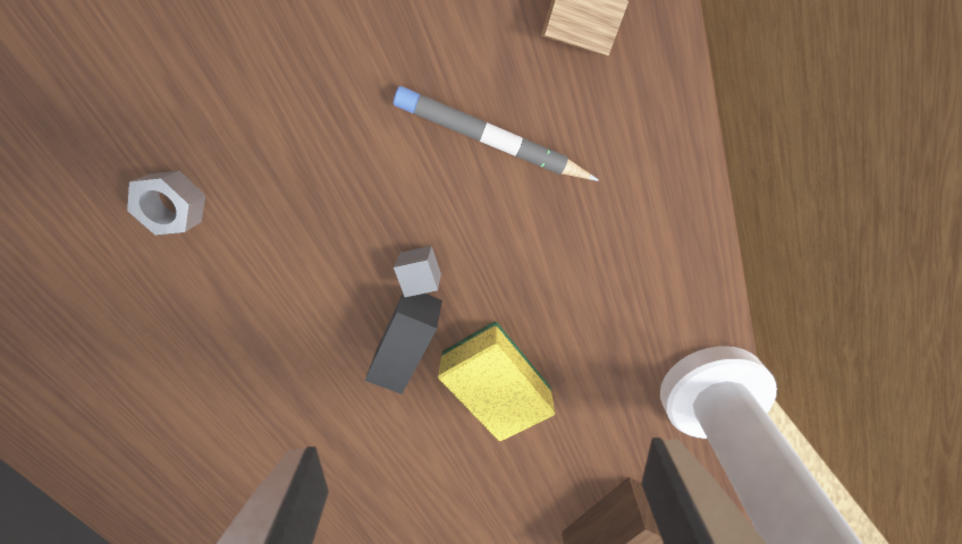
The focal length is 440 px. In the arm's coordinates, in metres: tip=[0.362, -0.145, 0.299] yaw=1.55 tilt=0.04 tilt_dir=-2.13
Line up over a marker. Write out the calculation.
Marker: pixel (487, 133)
Where the gripper would land: (488, 187)
Gap right in the image ≈ 0.000 m
Gap up in the image ≈ 0.039 m
Image right, in the arm's axes = (cos(yaw), sin(yaw)) = (cos(1.55), sin(1.55)) = (0.021, 1.000)
Image up, in the arm's axes = (-sin(yaw), cos(yaw)) = (-1.000, 0.021)
Move = gap right · image right + gap up · image up = 0.000 · (0.021, 1.000) + 0.039 · (-1.000, 0.021) = (-0.039, 0.001) m
Target = tip + move = (0.362, -0.145) + (-0.039, 0.001) = (0.323, -0.144) m
Length of the move = √((-0.039)² + 0.001²) = 0.039 m
Already lined up (within 0.02 m)? 0.039 ≥ 0.02, so no
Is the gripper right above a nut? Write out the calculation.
Nut: pixel (154, 207)
Where the gripper would land: (488, 187)
Gap right in the image ≈ -0.237 m
Gap up in the image ≈ -0.009 m
Image right, in the arm's axes = (cos(yaw), sin(yaw)) = (cos(1.55), sin(1.55)) = (0.021, 1.000)
Image up, in the arm's axes = (-sin(yaw), cos(yaw)) = (-1.000, 0.021)
Move = gap right · image right + gap up · image up = -0.237 · (0.021, 1.000) + (-0.009) · (-1.000, 0.021) = (0.004, -0.237) m
Target = tip + move = (0.362, -0.145) + (0.004, -0.237) = (0.366, -0.382) m
Length of the move = √(0.004² + (-0.237)²) = 0.237 m
Lined up (within 0.02 m)? 0.237 ≥ 0.02, so no
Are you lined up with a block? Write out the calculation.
Block: pixel (418, 271)
Where the gripper would land: (488, 187)
Gap right in the image ≈ -0.050 m
Gap up in the image ≈ -0.053 m
Image right, in the arm's axes = (cos(yaw), sin(yaw)) = (cos(1.55), sin(1.55)) = (0.021, 1.000)
Image up, in the arm's axes = (-sin(yaw), cos(yaw)) = (-1.000, 0.021)
Move = gap right · image right + gap up · image up = -0.050 · (0.021, 1.000) + (-0.053) · (-1.000, 0.021) = (0.052, -0.051) m
Target = tip + move = (0.362, -0.145) + (0.052, -0.051) = (0.414, -0.196) m
Length of the move = √(0.052² + (-0.051)²) = 0.073 m
Lined up (within 0.02 m)? 0.073 ≥ 0.02, so no
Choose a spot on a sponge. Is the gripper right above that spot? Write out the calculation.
Sponge: pixel (496, 382)
Where the gripper would land: (488, 187)
Gap right in the image ≈ 0.005 m
Gap up in the image ≈ -0.149 m
Image right, in the arm's axes = (cos(yaw), sin(yaw)) = (cos(1.55), sin(1.55)) = (0.021, 1.000)
Image up, in the arm's axes = (-sin(yaw), cos(yaw)) = (-1.000, 0.021)
Move = gap right · image right + gap up · image up = 0.005 · (0.021, 1.000) + (-0.149) · (-1.000, 0.021) = (0.149, 0.002) m
Target = tip + move = (0.362, -0.145) + (0.149, 0.002) = (0.511, -0.143) m
Length of the move = √(0.149² + 0.002²) = 0.149 m
Lined up (within 0.02 m)? 0.149 ≥ 0.02, so no
